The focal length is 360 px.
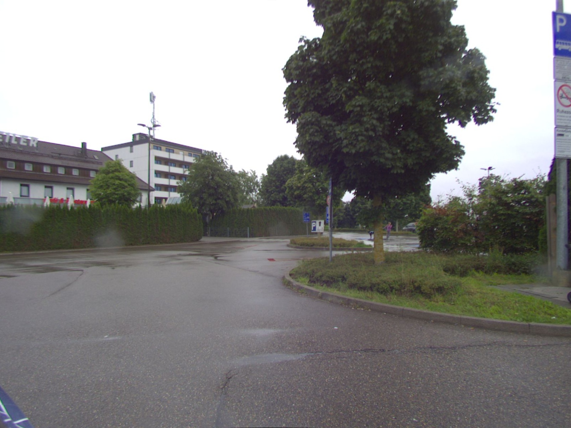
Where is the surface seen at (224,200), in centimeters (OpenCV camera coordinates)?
(-608, -125, 3526)

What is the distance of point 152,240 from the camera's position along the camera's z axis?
27135mm

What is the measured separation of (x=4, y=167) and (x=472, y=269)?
48693mm

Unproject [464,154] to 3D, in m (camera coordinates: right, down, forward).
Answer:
(3.44, -1.11, 6.96)

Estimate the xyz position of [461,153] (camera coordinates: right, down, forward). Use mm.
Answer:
(3388, -1130, 6975)

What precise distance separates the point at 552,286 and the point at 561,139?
2.84 metres

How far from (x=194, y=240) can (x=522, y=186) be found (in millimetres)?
24089

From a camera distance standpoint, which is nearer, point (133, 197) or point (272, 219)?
point (133, 197)

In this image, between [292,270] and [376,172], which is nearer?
[376,172]

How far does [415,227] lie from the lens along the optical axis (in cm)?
1285

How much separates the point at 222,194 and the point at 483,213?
2678cm

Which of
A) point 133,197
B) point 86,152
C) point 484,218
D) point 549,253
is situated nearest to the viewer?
point 549,253

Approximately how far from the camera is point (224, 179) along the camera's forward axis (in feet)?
117

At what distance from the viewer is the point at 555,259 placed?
7.74m

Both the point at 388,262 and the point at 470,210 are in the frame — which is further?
the point at 470,210

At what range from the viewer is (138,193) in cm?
2908

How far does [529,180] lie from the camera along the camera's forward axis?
33.1ft

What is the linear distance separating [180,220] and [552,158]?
25.3 meters

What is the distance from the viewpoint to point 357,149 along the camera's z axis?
659 cm

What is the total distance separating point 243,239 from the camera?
3437cm

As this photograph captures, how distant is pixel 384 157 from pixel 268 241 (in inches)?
1201

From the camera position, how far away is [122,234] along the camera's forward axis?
2573 cm

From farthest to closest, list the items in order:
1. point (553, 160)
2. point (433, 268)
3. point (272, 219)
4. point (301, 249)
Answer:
1. point (272, 219)
2. point (301, 249)
3. point (553, 160)
4. point (433, 268)
